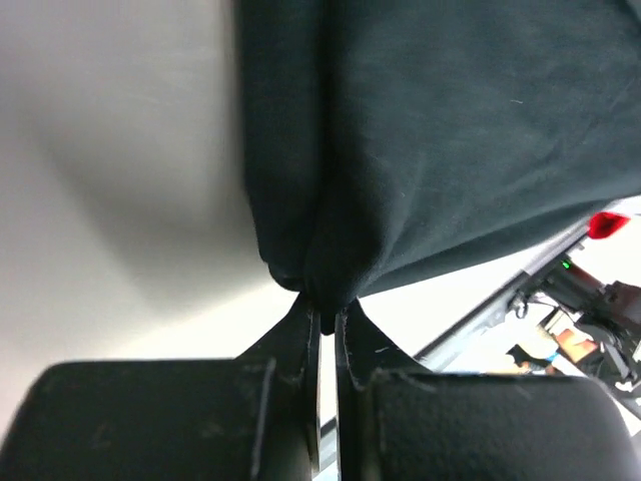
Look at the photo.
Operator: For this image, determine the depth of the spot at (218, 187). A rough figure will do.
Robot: Close to 4 inches.
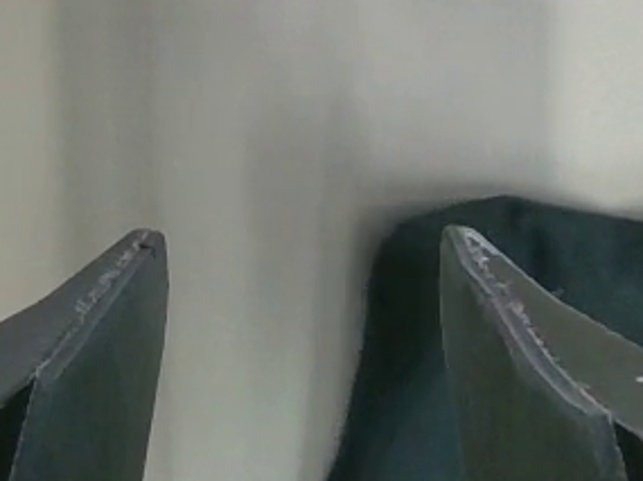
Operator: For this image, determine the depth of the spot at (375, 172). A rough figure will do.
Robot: Close to 7 inches.
